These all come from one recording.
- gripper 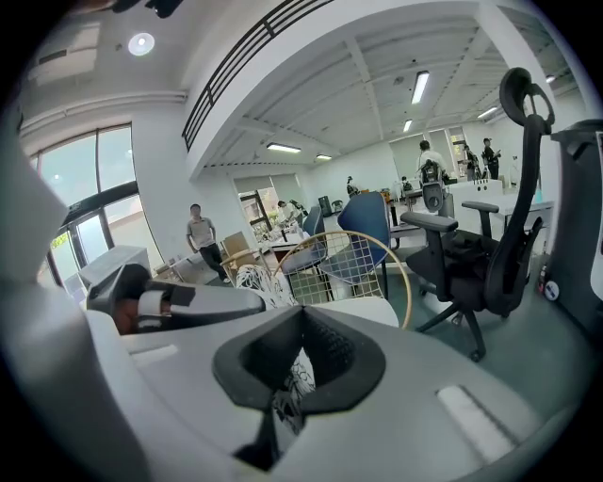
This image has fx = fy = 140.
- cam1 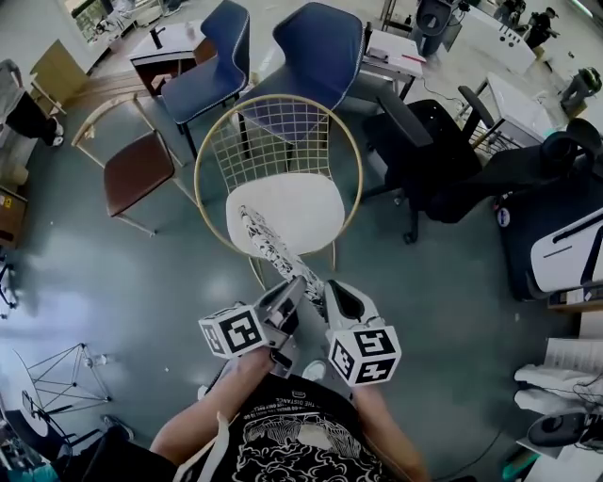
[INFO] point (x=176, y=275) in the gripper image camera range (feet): 6.7
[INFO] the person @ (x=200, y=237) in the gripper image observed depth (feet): 7.1
